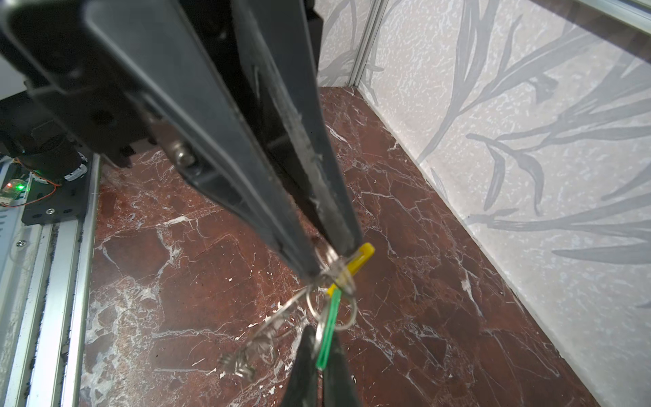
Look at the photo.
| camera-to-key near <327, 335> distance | 8 cm. |
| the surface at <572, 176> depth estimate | 40 cm. |
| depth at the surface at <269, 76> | 6 cm. |
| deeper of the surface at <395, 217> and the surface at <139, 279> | The surface at <395, 217>. |
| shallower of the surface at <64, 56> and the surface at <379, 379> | The surface at <64, 56>. |
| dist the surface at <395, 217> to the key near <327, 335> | 47 cm. |
